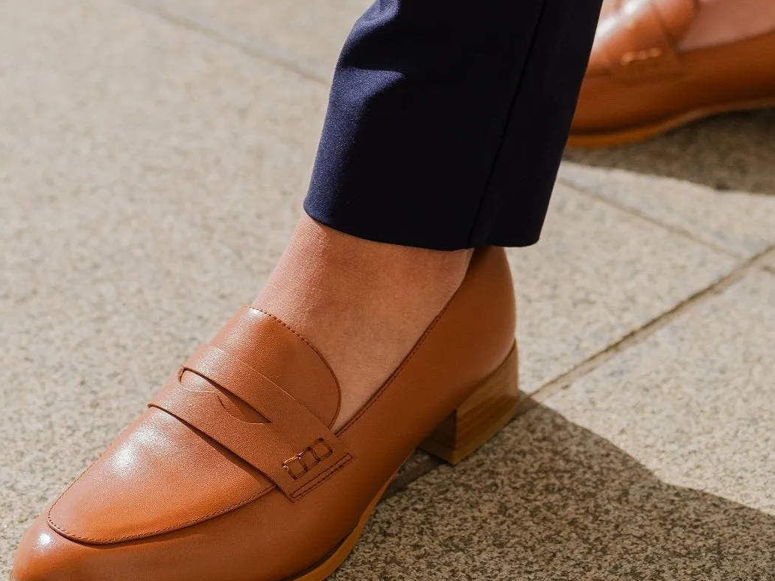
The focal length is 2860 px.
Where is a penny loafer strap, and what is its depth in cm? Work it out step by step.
Location: (252, 438)
Opposite edges: (179, 372), (334, 469)
Size in the image = sqrt((334 - 179)^2 + (469 - 372)^2) = 183 px
Physical size ≈ 6.9 cm
Depth = focal length * physical size / size in the image = 2860 * 6.9 / 183 = 107.8 cm
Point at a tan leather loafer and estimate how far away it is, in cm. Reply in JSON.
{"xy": [261, 466], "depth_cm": 107.5}
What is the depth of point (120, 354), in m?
1.226
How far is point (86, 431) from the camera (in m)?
1.176
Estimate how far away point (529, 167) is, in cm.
110.6
